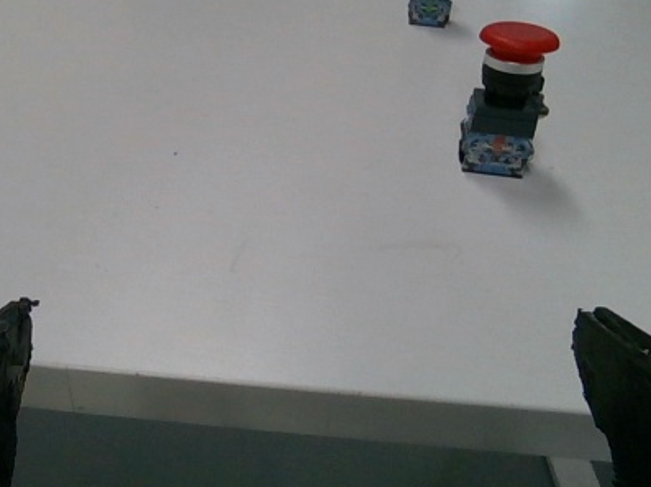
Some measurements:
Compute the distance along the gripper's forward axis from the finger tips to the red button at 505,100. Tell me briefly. About 22.6 cm, forward only.
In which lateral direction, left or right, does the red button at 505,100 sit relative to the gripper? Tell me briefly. Looks like right.
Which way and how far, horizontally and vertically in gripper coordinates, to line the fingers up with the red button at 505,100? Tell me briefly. Shift 12.4 cm to the right and 6.1 cm down.
